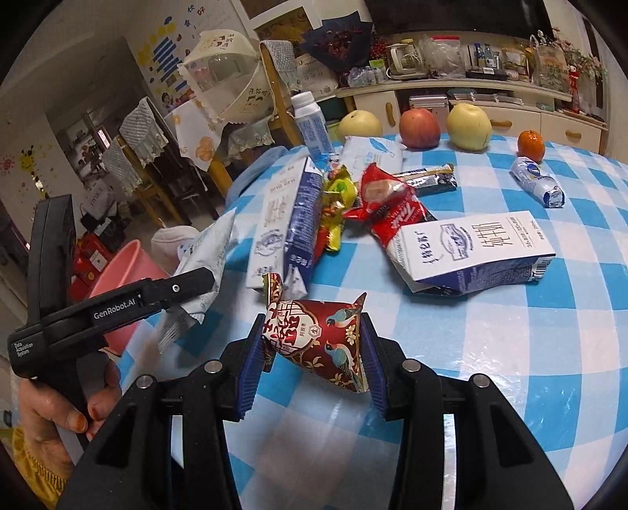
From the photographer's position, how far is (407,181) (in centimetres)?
25.6

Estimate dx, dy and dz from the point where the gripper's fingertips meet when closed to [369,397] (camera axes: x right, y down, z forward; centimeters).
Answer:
(3.5, 5.6, 1.1)

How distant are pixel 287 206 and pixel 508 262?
0.186 meters

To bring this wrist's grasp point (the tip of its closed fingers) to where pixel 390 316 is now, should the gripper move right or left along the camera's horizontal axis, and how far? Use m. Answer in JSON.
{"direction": "right", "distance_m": 0.057}

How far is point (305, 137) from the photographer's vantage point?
40.2 centimetres

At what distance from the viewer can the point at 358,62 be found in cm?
103.5

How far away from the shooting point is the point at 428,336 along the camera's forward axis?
0.156 m

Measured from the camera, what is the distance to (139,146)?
1.059 metres

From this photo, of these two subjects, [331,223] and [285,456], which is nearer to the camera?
[285,456]

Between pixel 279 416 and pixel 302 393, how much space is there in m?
0.025

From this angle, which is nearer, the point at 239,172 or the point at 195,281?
the point at 195,281

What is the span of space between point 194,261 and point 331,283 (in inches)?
4.81

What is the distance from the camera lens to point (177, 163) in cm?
122.6

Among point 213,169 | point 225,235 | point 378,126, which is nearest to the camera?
point 225,235

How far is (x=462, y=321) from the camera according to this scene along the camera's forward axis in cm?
15.2

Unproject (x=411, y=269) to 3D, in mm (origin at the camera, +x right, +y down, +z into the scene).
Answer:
(69, 7, 164)

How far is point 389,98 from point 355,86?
20.1cm

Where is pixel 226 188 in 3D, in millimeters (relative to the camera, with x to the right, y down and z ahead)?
(-558, -448, 1392)

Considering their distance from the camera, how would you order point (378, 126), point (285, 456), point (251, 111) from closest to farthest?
1. point (285, 456)
2. point (378, 126)
3. point (251, 111)

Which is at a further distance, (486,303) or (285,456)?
(486,303)

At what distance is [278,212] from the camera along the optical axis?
0.705 feet

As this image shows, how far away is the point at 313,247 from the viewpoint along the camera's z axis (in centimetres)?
20.4

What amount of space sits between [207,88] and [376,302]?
142.8 centimetres

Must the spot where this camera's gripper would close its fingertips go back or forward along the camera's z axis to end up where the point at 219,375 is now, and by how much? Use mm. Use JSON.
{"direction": "back", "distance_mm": 60}

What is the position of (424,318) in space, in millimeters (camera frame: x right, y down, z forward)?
(82, 45, 167)

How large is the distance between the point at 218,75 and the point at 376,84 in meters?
1.007

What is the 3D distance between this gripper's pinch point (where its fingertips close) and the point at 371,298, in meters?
0.081
